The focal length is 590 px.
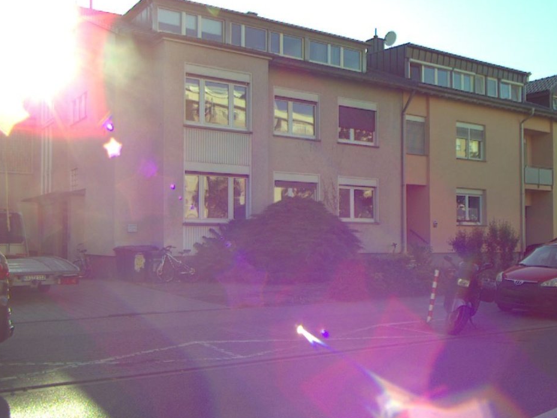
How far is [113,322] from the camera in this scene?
9.79 meters

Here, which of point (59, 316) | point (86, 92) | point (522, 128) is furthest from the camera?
point (522, 128)

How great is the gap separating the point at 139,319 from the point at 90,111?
12.3 meters

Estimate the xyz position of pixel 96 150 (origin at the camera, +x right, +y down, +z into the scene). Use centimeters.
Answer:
(-626, -195, 1979)

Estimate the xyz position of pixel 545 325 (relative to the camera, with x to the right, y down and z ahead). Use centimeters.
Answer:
(473, 201, 1114)

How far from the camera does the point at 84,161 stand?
68.5 feet

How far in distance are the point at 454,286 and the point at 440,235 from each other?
17.9 m

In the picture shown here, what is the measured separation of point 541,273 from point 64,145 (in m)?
17.7

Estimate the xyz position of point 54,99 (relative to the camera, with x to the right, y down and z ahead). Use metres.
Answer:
(-8.94, -4.19, 22.80)

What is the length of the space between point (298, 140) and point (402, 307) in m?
11.5

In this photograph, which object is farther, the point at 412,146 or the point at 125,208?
the point at 412,146

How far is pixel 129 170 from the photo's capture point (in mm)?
18971

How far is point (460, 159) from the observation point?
1140 inches

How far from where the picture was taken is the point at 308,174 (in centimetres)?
2357

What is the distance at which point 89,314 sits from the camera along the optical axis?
34.7ft

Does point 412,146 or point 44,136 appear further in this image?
point 412,146

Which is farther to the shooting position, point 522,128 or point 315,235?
point 522,128

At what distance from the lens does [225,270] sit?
18.4m

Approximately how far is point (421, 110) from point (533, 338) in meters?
19.3

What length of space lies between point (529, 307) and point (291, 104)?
1411 cm

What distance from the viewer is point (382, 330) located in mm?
10069

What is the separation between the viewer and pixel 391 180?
26.3 metres

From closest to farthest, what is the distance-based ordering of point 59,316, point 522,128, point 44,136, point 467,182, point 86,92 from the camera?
point 59,316 < point 86,92 < point 44,136 < point 467,182 < point 522,128
